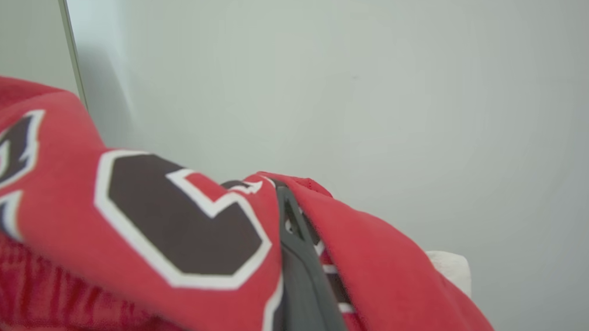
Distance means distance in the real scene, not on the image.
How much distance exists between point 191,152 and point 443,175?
0.574 meters

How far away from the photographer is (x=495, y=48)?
337mm

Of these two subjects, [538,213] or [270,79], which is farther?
[270,79]

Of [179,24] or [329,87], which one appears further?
[179,24]

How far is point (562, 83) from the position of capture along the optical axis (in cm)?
31.7

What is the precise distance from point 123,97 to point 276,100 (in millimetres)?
559

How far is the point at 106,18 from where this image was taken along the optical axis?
2.314 feet

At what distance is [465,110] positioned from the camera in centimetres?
37.6

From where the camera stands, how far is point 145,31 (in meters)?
0.646

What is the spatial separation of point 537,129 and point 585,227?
13.9 centimetres

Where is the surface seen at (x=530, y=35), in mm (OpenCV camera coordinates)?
(254, -140, 316)

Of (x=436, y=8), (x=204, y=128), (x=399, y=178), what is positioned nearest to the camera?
(x=436, y=8)

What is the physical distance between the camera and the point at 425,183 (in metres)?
0.439

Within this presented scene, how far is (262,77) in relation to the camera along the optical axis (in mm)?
524

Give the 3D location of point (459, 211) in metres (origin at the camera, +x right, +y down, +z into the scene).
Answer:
(0.240, 0.067, 0.427)

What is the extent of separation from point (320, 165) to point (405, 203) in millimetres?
157

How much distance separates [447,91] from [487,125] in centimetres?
6.4

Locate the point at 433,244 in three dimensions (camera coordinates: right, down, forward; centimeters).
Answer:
(22.4, 12.8, 46.9)

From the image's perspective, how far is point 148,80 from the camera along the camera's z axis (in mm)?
712

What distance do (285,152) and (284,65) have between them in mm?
160

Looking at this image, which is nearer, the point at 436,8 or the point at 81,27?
the point at 436,8

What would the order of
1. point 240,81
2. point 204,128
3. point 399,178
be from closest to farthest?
point 399,178 → point 240,81 → point 204,128

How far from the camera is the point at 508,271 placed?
421 mm
